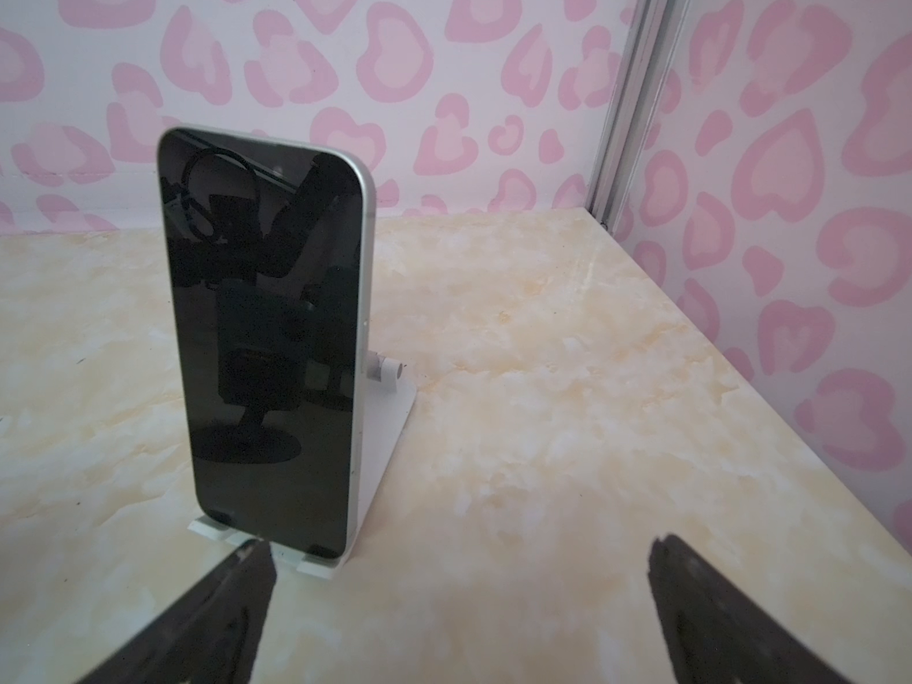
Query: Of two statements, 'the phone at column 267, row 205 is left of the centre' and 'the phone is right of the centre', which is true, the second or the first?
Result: the first
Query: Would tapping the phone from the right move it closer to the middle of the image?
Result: no
